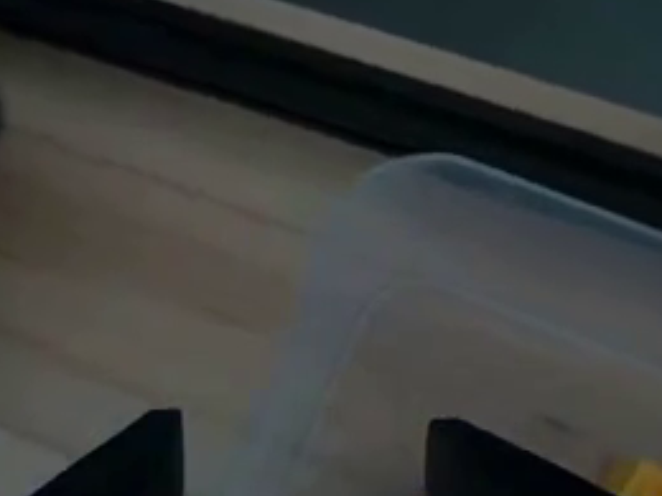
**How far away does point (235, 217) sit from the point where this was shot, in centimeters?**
Maybe 27.9cm.

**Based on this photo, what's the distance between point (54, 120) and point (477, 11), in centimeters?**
They're about 103.0cm apart.

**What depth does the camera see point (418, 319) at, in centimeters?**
Estimated at 26.8cm.

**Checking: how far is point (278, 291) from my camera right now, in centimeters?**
About 27.2cm.

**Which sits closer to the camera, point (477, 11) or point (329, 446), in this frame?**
I'd say point (329, 446).

